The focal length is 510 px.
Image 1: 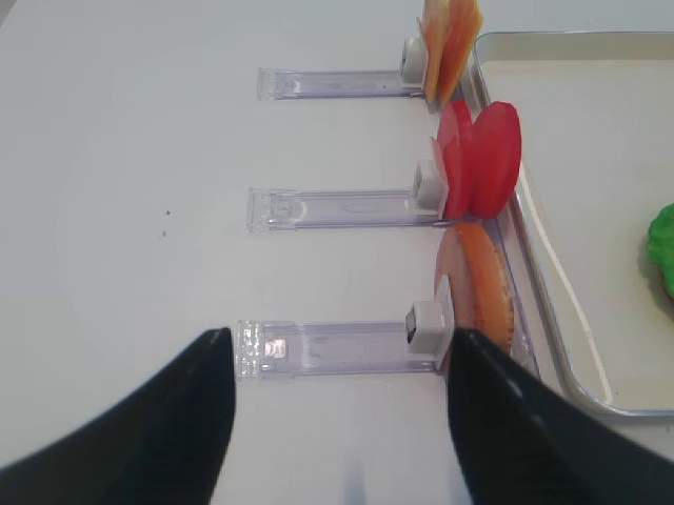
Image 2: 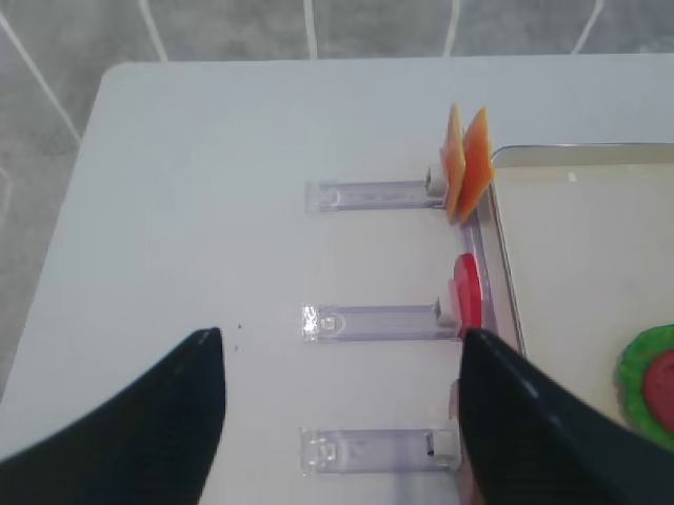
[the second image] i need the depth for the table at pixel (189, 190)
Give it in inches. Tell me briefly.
Estimated at 22.8 inches.

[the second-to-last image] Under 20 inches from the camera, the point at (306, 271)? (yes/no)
Yes.

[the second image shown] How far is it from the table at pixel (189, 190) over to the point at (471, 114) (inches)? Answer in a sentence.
I get 13.4 inches.

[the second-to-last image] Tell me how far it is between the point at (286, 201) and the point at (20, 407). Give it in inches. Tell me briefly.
Around 8.5 inches.

